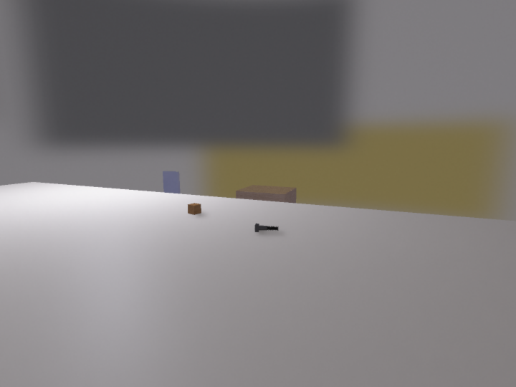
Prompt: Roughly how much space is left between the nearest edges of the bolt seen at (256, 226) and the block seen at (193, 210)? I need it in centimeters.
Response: 15.8 centimetres

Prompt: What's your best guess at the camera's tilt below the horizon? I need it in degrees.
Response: 10 degrees

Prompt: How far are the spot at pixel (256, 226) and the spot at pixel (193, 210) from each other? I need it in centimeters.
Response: 16.9 centimetres

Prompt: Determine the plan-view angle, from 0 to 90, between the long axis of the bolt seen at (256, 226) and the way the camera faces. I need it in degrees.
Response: 84 degrees

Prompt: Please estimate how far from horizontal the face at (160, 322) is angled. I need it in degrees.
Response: 0 degrees

